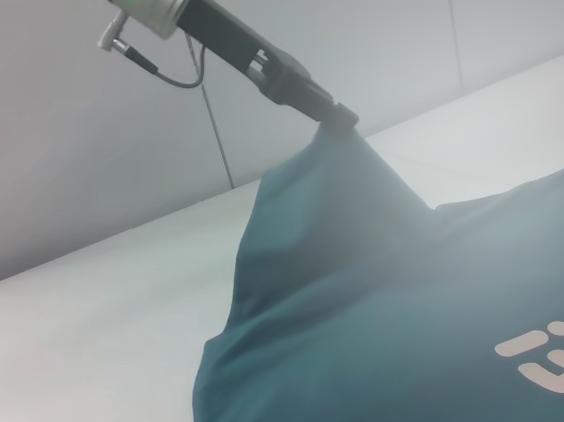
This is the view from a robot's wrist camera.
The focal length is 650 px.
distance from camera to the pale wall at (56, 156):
79.7 cm
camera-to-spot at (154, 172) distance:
85.4 cm
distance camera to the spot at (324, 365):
45.0 cm
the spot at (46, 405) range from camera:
50.5 cm
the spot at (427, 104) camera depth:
98.8 cm
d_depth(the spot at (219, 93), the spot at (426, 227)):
29.2 cm
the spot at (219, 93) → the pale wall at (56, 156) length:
22.0 cm
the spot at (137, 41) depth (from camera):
80.2 cm
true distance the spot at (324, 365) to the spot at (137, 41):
51.4 cm
